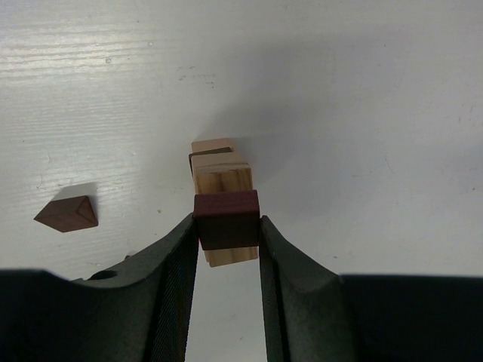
(1) What side-to-side motion aligns the claw with the dark block seen at (66, 215) (mm)?
Solution: 120mm left
(2) With 20mm more along my pointing direction, would I still be short of the dark block seen at (66, 215)?
Solution: yes
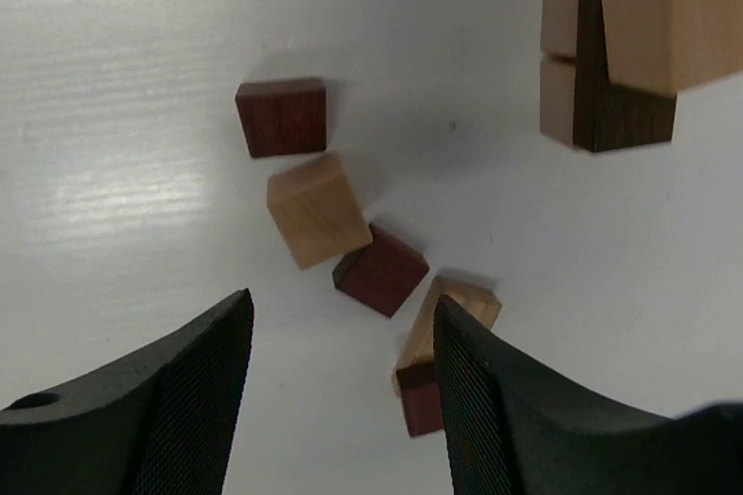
(3) What side-to-side motion aligns the claw with the tan cube seen at (315, 211) (mm)?
Solution: 11mm left
(4) With 130mm more along my pointing direction, would I still be short of the dark block seen at (283, 114)?
Solution: no
